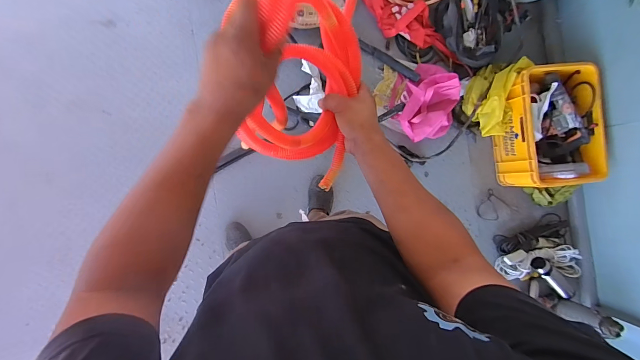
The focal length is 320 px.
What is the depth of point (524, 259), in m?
1.380
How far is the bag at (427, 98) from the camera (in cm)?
140.0
